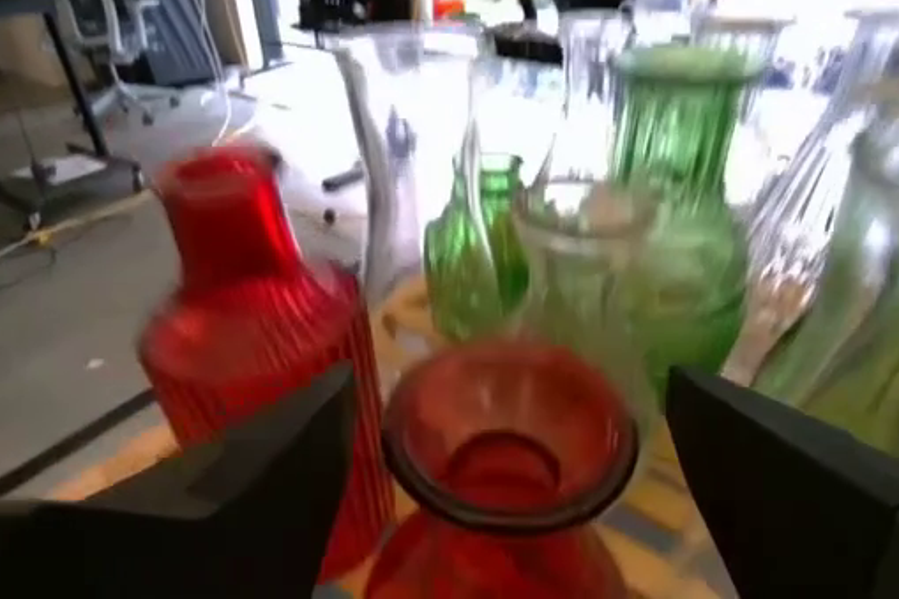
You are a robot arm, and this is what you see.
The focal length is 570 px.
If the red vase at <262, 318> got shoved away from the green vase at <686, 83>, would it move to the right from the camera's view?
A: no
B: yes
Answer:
A
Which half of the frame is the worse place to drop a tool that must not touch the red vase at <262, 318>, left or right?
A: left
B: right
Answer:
A
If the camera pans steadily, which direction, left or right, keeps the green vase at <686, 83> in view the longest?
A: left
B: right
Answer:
B
